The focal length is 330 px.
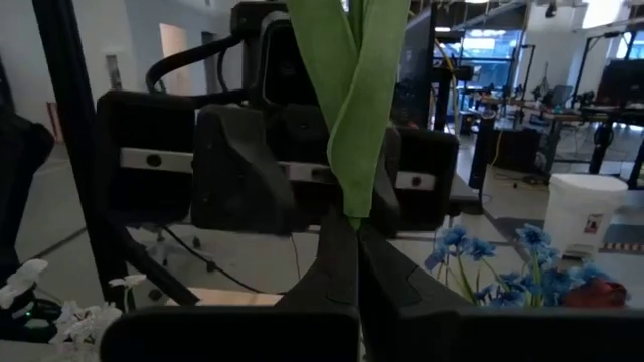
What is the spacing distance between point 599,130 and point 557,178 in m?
2.151

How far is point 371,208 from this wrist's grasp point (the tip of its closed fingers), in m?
0.012

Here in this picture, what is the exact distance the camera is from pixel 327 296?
0.201 feet

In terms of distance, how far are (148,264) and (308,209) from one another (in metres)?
0.472

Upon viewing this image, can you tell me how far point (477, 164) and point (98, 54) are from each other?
499.5cm

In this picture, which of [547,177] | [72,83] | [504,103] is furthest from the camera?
[504,103]

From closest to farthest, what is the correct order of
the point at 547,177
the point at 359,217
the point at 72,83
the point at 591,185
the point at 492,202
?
the point at 359,217 < the point at 72,83 < the point at 591,185 < the point at 492,202 < the point at 547,177

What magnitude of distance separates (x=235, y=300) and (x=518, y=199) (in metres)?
3.724

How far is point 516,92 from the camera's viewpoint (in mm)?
4999

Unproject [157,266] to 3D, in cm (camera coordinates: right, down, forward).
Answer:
(-28.0, 14.1, 54.6)

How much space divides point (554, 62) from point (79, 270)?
6172 mm

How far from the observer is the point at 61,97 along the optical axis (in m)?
0.443

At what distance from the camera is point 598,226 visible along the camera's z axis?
2.380m

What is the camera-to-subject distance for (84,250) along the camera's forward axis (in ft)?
8.190

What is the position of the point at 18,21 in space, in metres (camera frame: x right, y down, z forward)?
(-3.957, -2.083, 4.220)

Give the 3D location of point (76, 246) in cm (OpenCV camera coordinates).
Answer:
(-195.0, 50.5, 255.7)

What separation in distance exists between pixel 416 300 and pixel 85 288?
2.654 m

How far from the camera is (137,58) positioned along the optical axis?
15.191 feet

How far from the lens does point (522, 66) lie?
498.0 centimetres

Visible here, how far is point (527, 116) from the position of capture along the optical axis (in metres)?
4.691

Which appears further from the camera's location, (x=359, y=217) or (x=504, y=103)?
(x=504, y=103)

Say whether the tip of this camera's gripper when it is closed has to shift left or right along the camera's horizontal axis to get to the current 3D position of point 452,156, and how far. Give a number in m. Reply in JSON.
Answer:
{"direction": "right", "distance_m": 0.064}

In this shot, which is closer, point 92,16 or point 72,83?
point 72,83

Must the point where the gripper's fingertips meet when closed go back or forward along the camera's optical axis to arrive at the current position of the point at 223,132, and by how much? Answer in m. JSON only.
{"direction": "forward", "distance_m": 0.030}

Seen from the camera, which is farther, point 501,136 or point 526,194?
point 501,136

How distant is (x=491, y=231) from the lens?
113.38 inches

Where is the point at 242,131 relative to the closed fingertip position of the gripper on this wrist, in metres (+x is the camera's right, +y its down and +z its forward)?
(-0.046, -0.041, 0.033)
